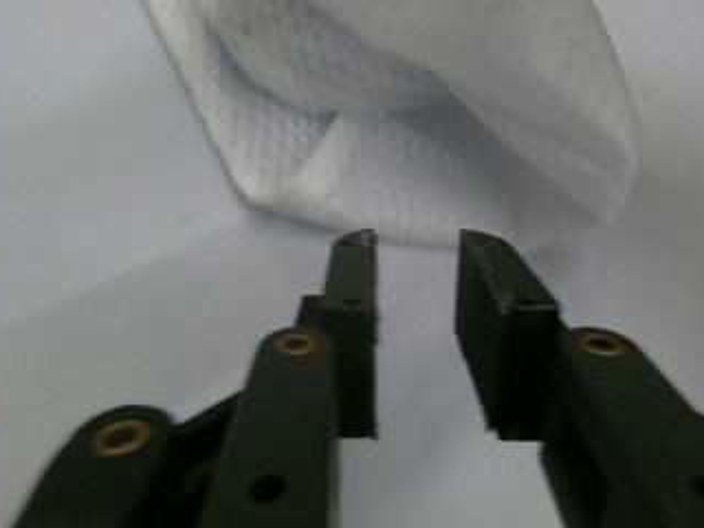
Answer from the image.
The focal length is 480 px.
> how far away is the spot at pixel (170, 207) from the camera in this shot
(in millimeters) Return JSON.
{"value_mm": 149}
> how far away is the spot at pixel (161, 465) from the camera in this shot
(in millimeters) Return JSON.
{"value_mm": 58}
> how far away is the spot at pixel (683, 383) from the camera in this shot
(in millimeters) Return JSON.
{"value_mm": 183}
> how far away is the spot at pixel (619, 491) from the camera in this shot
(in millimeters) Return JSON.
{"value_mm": 54}
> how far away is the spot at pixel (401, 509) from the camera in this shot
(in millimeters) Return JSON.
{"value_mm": 132}
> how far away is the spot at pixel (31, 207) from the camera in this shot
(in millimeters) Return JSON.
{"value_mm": 138}
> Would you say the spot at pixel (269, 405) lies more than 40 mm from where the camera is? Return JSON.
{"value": true}
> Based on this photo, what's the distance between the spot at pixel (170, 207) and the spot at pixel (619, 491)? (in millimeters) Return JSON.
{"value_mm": 136}
